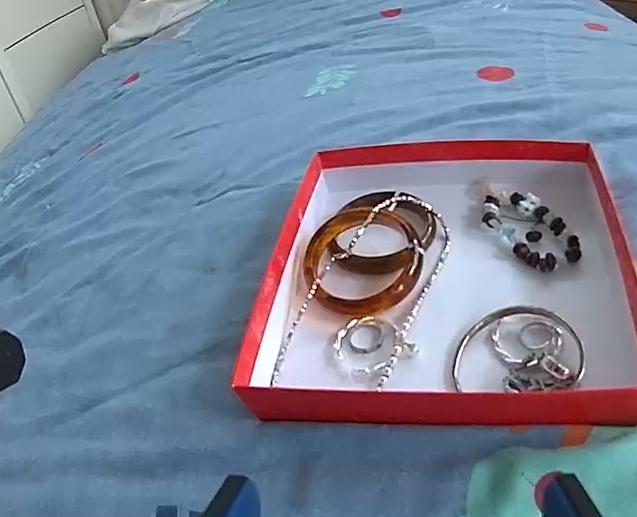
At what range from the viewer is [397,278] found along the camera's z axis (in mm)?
284

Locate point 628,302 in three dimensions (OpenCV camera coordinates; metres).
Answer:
(0.159, 0.018, 0.218)

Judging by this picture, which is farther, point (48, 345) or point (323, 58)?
point (323, 58)

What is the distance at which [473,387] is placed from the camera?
0.234 metres

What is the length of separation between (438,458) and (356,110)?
0.382m

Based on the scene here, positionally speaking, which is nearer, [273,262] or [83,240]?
[273,262]

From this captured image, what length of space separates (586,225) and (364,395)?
0.193 metres

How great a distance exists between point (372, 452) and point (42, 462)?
0.750ft

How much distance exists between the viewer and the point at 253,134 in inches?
20.13

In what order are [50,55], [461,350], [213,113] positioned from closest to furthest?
[461,350], [213,113], [50,55]

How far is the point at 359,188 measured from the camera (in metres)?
0.377

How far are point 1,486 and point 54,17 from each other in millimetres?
1935

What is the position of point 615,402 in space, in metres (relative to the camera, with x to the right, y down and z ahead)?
(0.128, 0.060, 0.178)

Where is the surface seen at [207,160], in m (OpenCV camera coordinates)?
(-0.115, -0.102, 0.491)

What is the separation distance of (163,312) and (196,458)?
0.408 ft

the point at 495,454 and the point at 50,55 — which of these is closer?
the point at 495,454

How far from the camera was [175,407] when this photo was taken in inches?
10.78

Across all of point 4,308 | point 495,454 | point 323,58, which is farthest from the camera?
point 323,58

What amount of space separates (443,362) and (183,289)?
195 millimetres

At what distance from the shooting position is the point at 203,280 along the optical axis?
34.7cm

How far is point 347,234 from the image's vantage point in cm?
34.3

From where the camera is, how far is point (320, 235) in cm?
32.5

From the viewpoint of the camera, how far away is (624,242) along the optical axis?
23.1cm
